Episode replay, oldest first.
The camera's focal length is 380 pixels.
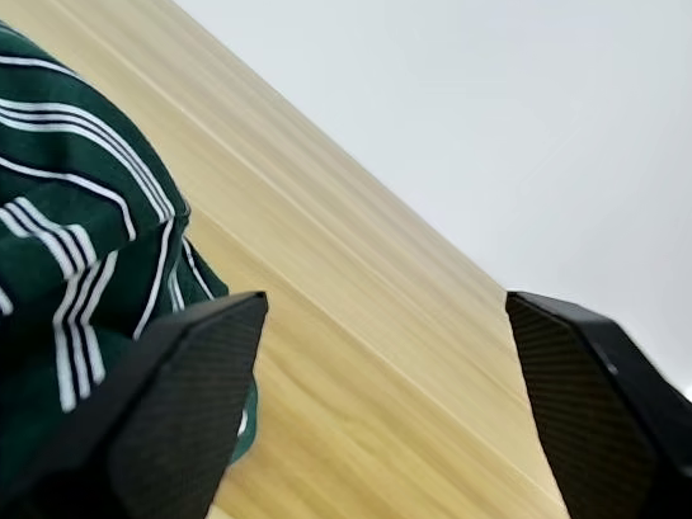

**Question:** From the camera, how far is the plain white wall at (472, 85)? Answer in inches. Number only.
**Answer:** 21.5

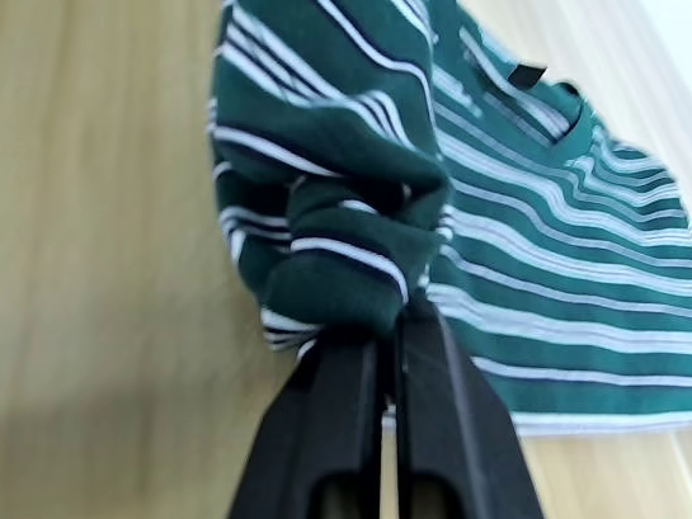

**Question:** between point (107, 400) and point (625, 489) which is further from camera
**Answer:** point (625, 489)

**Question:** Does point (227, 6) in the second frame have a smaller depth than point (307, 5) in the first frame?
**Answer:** Yes.

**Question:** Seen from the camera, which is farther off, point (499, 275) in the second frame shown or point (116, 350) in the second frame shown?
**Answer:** point (499, 275) in the second frame shown

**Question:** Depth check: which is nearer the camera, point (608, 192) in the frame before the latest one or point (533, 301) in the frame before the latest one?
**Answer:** point (533, 301) in the frame before the latest one

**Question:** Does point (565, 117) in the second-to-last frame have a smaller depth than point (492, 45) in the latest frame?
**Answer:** No.

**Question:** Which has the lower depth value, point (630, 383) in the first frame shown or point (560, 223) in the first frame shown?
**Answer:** point (630, 383) in the first frame shown

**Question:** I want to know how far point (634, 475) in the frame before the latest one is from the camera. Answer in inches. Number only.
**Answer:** 2.1

